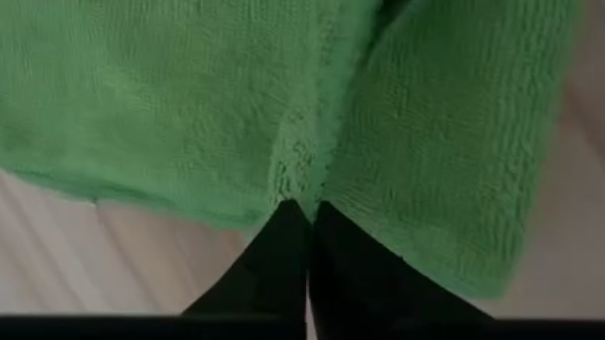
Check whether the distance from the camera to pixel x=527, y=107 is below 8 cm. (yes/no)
no
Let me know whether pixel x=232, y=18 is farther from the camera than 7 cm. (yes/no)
yes
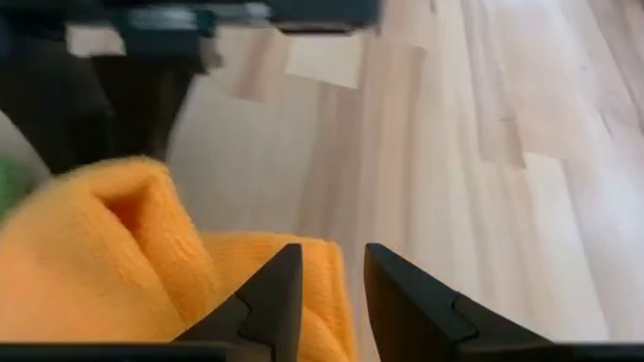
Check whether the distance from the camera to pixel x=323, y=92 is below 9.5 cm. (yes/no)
no
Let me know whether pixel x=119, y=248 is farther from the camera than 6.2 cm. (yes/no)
yes
